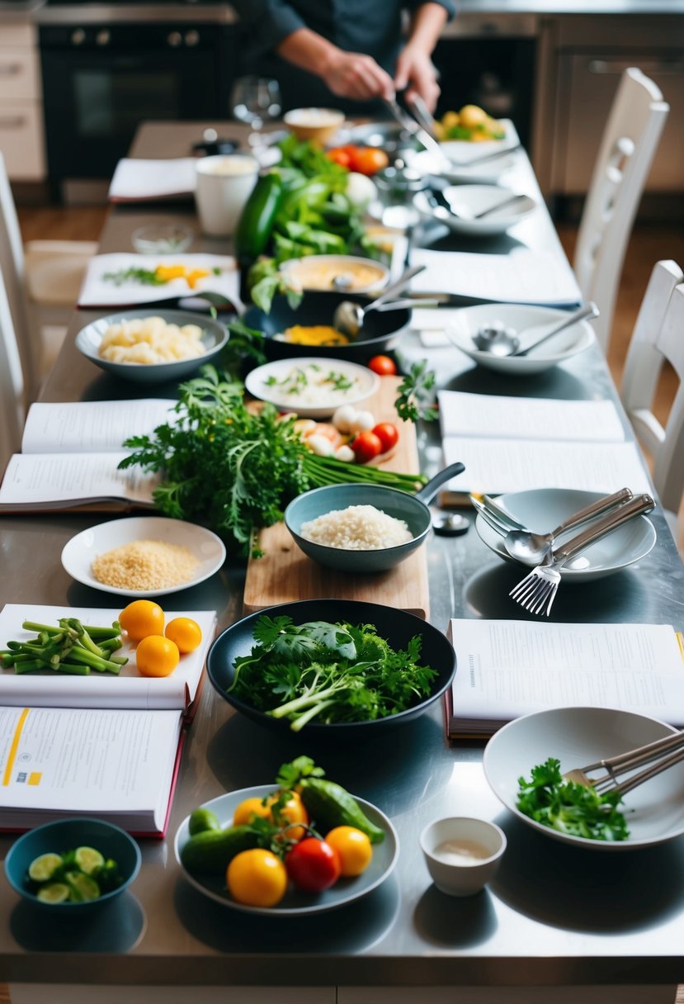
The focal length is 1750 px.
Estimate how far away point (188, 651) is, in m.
2.071
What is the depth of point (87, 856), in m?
1.766
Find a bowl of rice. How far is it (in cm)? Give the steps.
Location: (363, 523)
Endpoints: (291, 533), (461, 469)
Apparent span = √((461 - 291)² + (533 - 469)²) = 182 px
Physical span ≈ 23.3 cm
Depth = focal length × physical span / apparent span = 1750 × 23.3 / 182 = 224.0 cm
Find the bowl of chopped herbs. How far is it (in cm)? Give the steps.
Location: (331, 668)
Endpoints: (207, 665), (454, 668)
Apparent span = √((454 - 207)² + (668 - 665)²) = 247 px
Physical span ≈ 27.5 cm
Depth = focal length × physical span / apparent span = 1750 × 27.5 / 247 = 194.8 cm
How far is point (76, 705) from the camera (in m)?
1.978
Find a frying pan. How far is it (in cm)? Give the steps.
Location: (335, 613)
Endpoints: (207, 661), (455, 658)
Apparent span = √((455 - 207)² + (661 - 658)²) = 248 px
Physical span ≈ 28.9 cm
Depth = focal length × physical span / apparent span = 1750 × 28.9 / 248 = 203.9 cm
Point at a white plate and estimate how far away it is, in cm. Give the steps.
Location: (292, 895)
Endpoints: (173, 850), (390, 870)
Apparent span = √((390 - 173)² + (870 - 850)²) = 218 px
Physical span ≈ 21.8 cm
Depth = focal length × physical span / apparent span = 1750 × 21.8 / 218 = 175.0 cm
